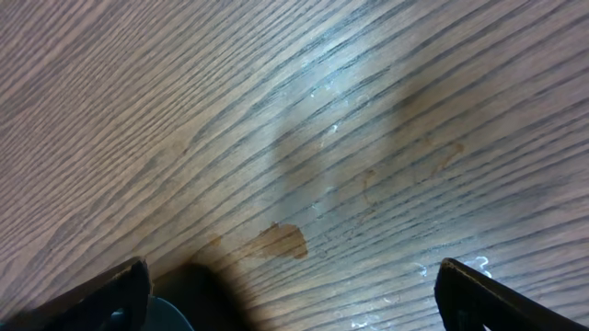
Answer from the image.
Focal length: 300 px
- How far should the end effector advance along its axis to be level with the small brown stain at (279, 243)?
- Something like 7.9 cm.
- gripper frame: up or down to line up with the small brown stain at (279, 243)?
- It's down.
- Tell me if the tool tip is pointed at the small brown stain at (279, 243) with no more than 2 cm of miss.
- No.
